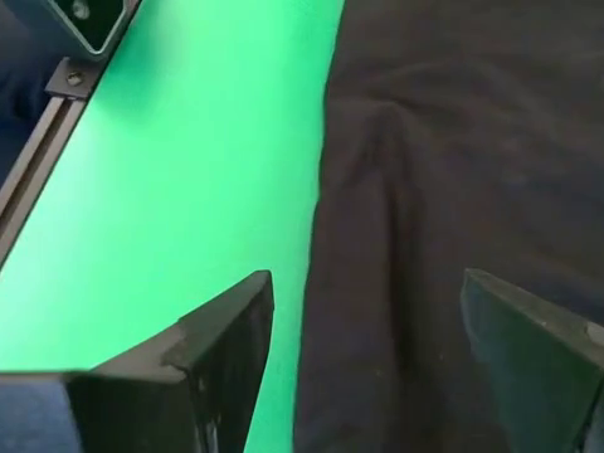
> In which horizontal direction in the image should the gripper be moved to line up with the green cloth at pixel x=174, y=208?
left
> In the picture, is the green cloth at pixel x=174, y=208 further left or further right than the garment at pixel x=526, y=157?
left
> Should the gripper move up or down in the image if it needs to get closer to the garment at pixel x=526, y=157?
up
> Would the fingertips end up short of the garment at pixel x=526, y=157 if the gripper moved forward exactly 6cm? True or false?
true
